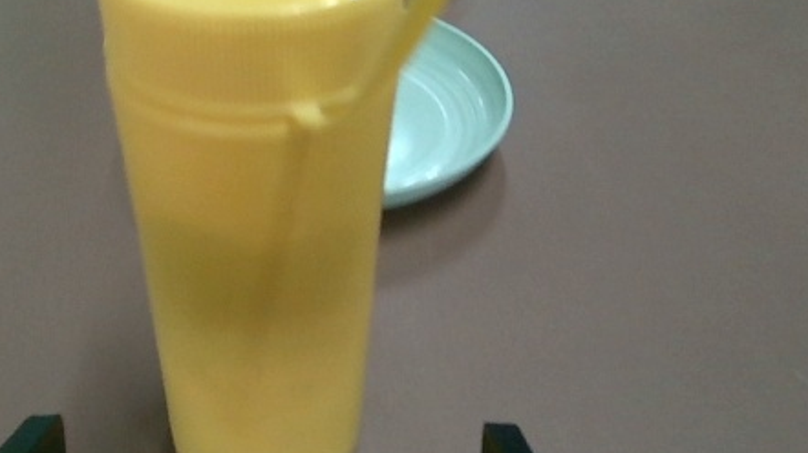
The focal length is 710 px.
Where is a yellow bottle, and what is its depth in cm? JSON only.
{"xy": [251, 2], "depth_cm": 11.9}
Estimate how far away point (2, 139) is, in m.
0.364
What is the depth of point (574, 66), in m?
0.445
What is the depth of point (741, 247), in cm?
31.9
